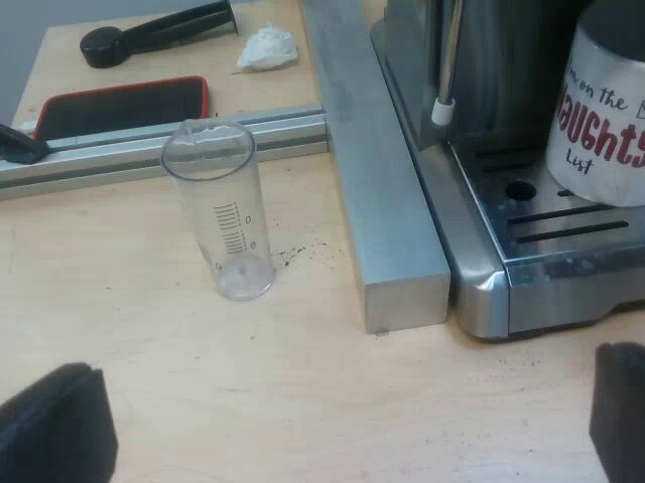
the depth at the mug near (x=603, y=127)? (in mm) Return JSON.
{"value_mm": 329}
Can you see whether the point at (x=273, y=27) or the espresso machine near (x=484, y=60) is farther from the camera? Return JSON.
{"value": "point at (x=273, y=27)"}
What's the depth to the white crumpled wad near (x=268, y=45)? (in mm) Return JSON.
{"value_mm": 577}
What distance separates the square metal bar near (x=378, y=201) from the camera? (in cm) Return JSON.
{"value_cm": 39.0}
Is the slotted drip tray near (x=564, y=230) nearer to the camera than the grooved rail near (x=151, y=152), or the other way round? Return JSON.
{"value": "slotted drip tray"}
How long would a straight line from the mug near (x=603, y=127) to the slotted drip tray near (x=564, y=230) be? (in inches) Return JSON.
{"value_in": 2.4}
